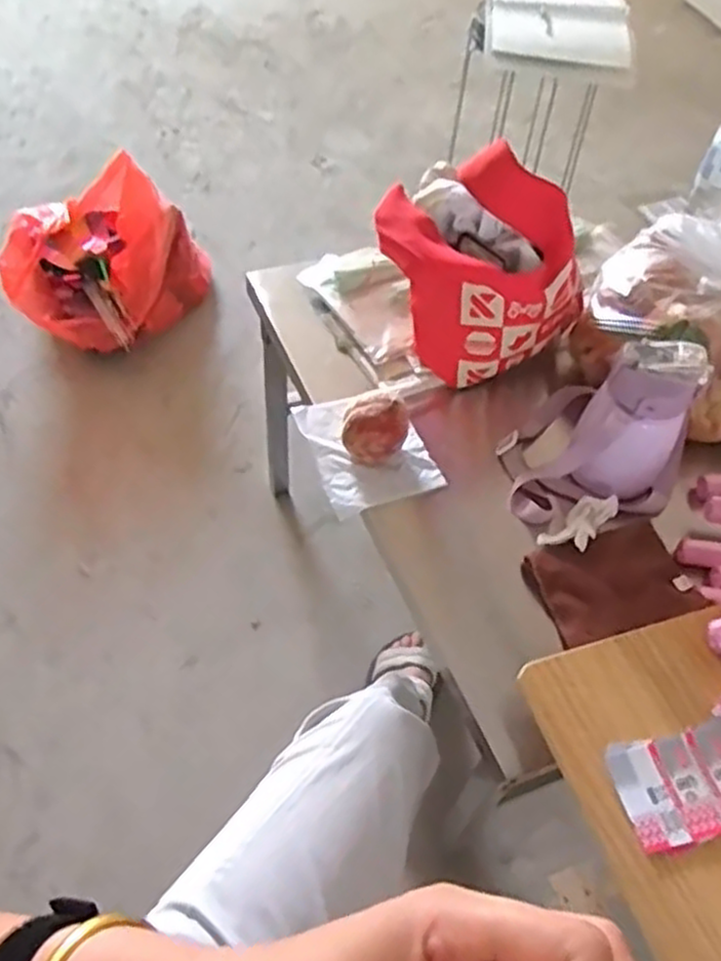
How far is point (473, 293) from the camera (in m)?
0.83
